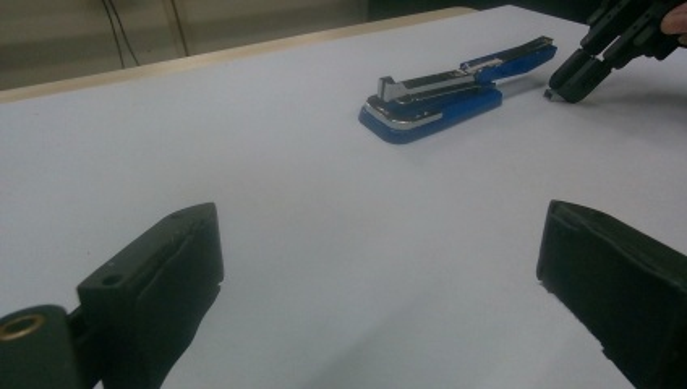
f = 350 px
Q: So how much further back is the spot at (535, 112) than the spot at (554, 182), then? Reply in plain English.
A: Taking the spot at (554, 182) as the reference, the spot at (535, 112) is farther away by 7.5 cm.
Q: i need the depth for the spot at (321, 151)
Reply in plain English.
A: The picture puts the spot at (321, 151) at a depth of 26.7 cm.
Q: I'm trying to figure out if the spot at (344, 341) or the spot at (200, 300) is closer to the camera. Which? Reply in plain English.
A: Between the spot at (344, 341) and the spot at (200, 300), the one closer to the camera is the spot at (200, 300).
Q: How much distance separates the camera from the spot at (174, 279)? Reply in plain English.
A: Looking through the camera, the spot at (174, 279) is about 6.9 cm away.
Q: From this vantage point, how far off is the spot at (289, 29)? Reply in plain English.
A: From where the picture was taken, the spot at (289, 29) is about 155.5 cm away.
